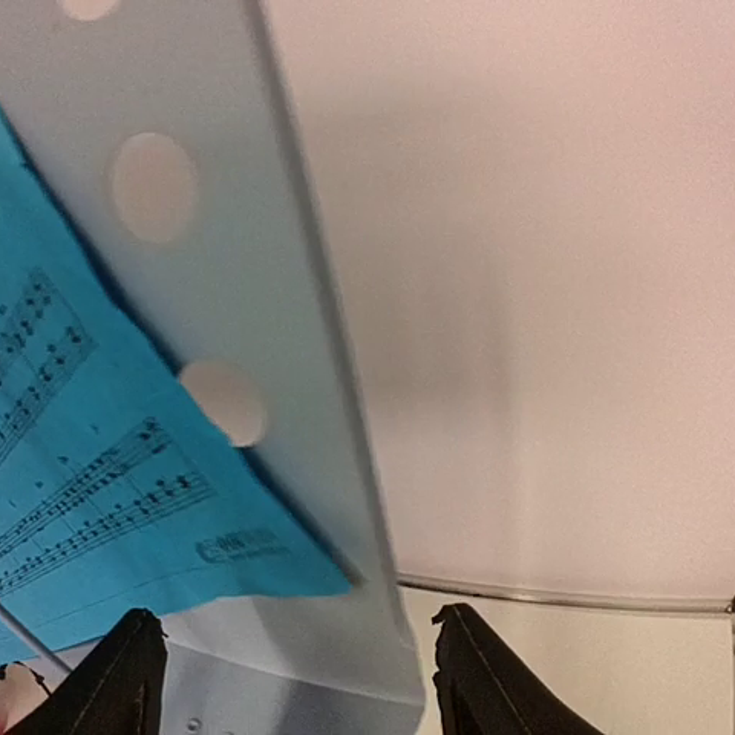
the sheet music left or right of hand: left
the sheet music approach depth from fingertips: 4.5 cm
